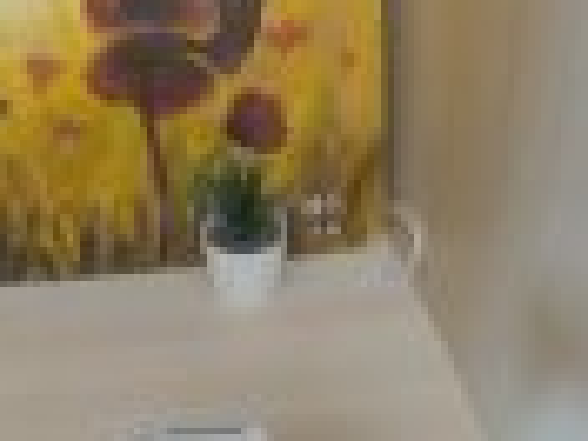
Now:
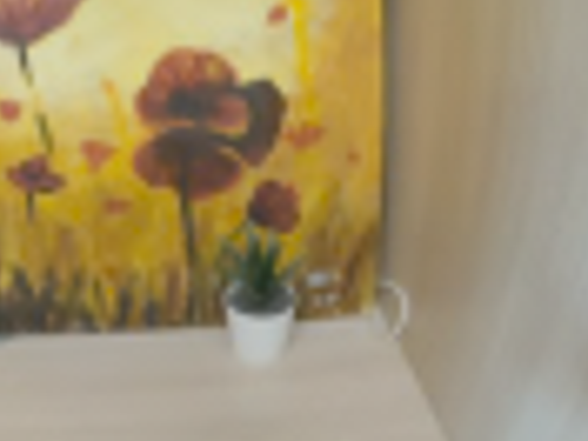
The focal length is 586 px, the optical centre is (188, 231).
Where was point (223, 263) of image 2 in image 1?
[198, 193]
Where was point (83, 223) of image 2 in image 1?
[34, 154]
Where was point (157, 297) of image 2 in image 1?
[125, 235]
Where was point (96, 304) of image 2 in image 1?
[57, 246]
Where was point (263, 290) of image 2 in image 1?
[246, 223]
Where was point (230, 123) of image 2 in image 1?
[197, 25]
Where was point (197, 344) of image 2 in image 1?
[174, 287]
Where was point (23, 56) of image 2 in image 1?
out of view
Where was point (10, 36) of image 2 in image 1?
out of view
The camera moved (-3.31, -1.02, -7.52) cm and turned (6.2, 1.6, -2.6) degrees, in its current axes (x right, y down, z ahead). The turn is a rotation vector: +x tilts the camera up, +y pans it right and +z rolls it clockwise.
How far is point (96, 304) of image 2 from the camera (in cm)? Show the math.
Match in image 1: (57, 246)
Lens distortion: small
With the camera's turn undone = (57, 246) rotated by (-6.2, -1.6, 2.6) degrees = (37, 304)
Parallax in x = 37 − 96 = -59 px
Pixels from centre = 37 − 188 = -151 px
Depth = (focal length × move right − pixels from centre × move ahead) / parallax = (586 × (-3.31) − (-151) × (-7.52)) / (-59) = (-1939.66 − 1135.52) / (-59) = -3075.18 / (-59) = 52.1 cm
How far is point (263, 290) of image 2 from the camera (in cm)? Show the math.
Match in image 1: (246, 223)
Lens distortion: small
With the camera's turn undone = (246, 223) rotated by (-6.2, -1.6, 2.6) degrees = (229, 289)
Parallax in x = 229 − 263 = -34 px
Pixels from centre = 229 − 188 = 41 px
Depth = (focal length × move right − pixels from centre × move ahead) / parallax = (586 × (-3.31) − 41 × (-7.52)) / (-34) = (-1939.66 − (-308.32)) / (-34) = -1631.34 / (-34) = 48.0 cm
